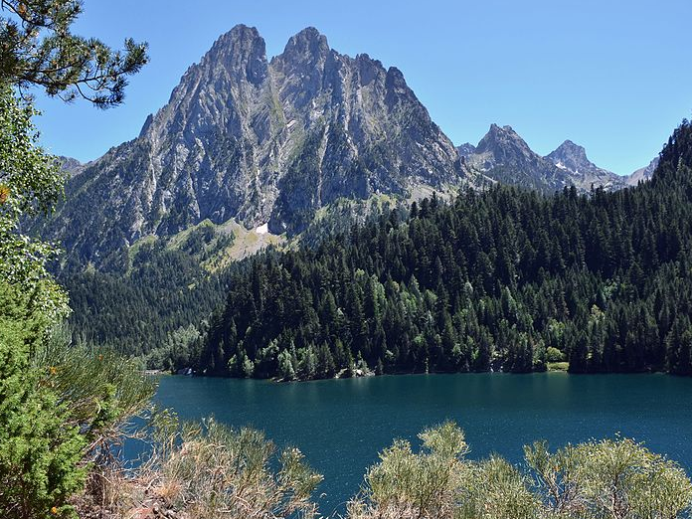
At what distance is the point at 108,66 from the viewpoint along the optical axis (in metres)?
15.6

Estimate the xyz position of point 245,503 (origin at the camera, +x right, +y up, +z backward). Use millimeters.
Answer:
(-4361, -10537, -23558)

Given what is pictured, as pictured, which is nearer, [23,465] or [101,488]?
[23,465]

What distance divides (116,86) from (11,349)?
26.8ft

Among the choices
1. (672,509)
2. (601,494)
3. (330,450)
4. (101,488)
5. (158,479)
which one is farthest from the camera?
(330,450)

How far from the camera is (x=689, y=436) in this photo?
6981cm

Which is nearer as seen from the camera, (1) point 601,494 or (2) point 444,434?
(1) point 601,494

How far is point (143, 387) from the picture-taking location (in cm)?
2070

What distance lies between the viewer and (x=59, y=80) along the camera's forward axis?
15580 mm

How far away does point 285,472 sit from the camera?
2982 cm

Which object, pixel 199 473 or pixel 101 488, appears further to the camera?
pixel 199 473

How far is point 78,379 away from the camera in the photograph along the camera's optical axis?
16479mm

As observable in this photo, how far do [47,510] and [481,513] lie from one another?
65.4 feet

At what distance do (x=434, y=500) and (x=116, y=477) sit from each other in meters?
19.0

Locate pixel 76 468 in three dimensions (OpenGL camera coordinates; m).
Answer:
(-5.91, -4.58, -11.91)

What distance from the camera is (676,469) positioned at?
1245 inches

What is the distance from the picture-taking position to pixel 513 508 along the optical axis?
2563 centimetres

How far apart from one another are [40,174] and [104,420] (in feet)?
30.1

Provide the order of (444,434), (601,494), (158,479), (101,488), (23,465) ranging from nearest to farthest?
1. (23,465)
2. (101,488)
3. (158,479)
4. (601,494)
5. (444,434)

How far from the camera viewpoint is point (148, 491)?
1880 cm

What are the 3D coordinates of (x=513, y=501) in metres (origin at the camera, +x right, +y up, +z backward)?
(8.05, -11.64, -26.35)

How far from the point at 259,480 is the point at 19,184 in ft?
59.1

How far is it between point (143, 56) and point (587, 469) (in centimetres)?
3289
